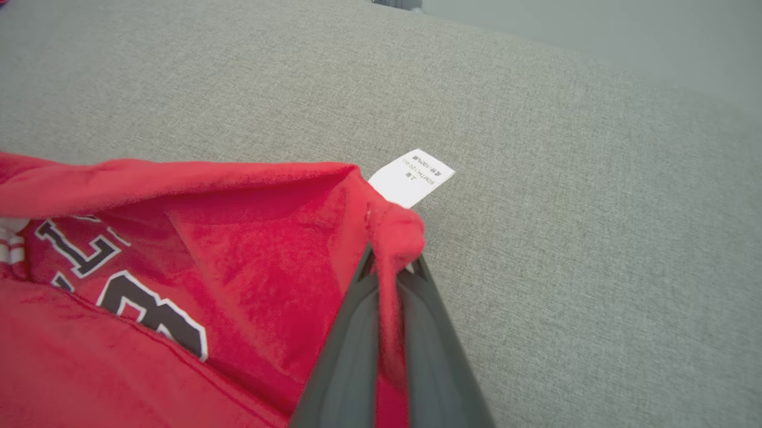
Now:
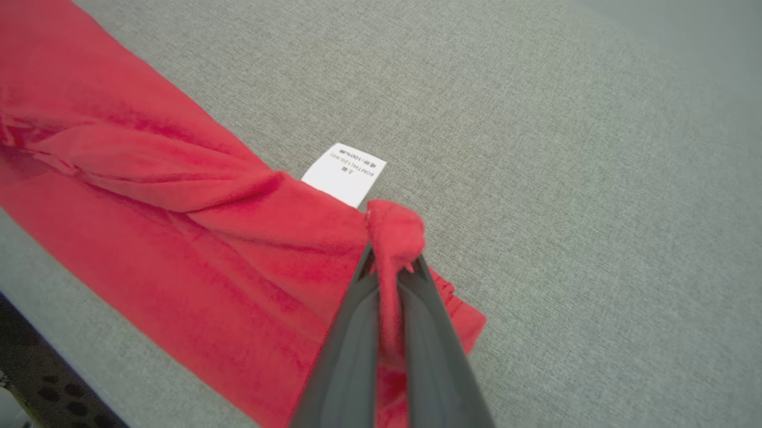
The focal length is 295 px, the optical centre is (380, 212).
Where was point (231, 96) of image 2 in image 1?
hidden
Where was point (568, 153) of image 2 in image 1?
[541, 214]
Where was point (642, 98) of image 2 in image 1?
[603, 132]
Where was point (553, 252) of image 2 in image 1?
[551, 333]
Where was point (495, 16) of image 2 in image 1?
[438, 81]
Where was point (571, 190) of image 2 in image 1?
[554, 256]
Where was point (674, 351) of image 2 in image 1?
[699, 412]
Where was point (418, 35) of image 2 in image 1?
[365, 121]
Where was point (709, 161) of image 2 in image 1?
[687, 182]
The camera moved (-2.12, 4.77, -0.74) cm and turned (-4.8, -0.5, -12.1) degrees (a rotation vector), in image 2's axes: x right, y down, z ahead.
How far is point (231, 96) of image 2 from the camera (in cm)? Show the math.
Same point in image 1: hidden, so can't triangulate
Depth by eye ≈ 18.8 cm
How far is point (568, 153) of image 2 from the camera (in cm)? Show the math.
Same point in image 1: (541, 214)
Lens distortion: small
Corrected for the turn = (541, 214) rotated by (4.8, 0.5, 12.1) degrees = (543, 224)
Disparity in y = 224 - 153 = 71 px
Pixels from centre = 224 - 212 = 12 px
Depth = (focal length · move down - pixels from centre · move ahead) / disparity = (295 · 4.77 - 12 · (-0.74)) / 71 = (1407.15 - (-8.88)) / 71 = 1416.03 / 71 = 19.9 cm
